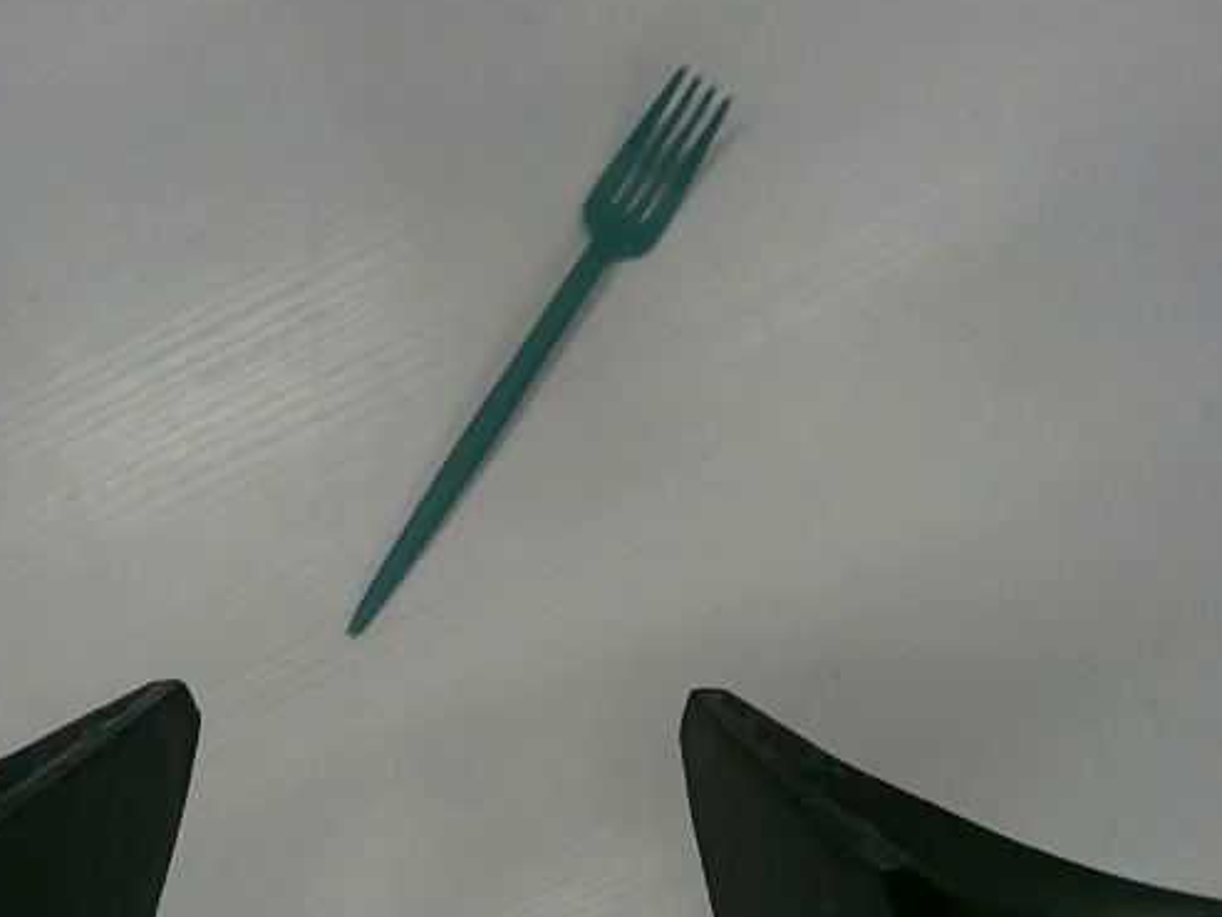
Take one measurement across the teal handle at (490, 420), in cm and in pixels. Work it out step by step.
Physical size ≈ 13.0 cm
Edge pixels: (350, 632), (604, 251)
Apparent size = √((604 - 350)² + (632 - 251)²) = 458 px
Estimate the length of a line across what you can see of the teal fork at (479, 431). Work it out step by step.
Physical size ≈ 18.1 cm
Edge pixels: (348, 628), (708, 88)
Apparent size = √((708 - 348)² + (628 - 88)²) = 649 px
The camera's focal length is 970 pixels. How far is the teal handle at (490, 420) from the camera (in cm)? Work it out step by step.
Depth = focal length · physical size / apparent size = 970 · 13.0 / 458 = 27.5 cm
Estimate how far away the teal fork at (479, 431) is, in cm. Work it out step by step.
Depth = focal length · physical size / apparent size = 970 · 18.1 / 649 = 27.1 cm
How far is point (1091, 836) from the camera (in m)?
0.28
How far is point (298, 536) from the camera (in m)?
0.28
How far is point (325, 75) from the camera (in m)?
0.27
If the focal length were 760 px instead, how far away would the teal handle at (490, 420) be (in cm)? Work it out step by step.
Depth = focal length · physical size / apparent size = 760 · 13.0 / 458 = 21.6 cm
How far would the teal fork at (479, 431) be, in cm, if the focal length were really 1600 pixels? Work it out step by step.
Depth = focal length · physical size / apparent size = 1600 · 18.1 / 649 = 44.6 cm
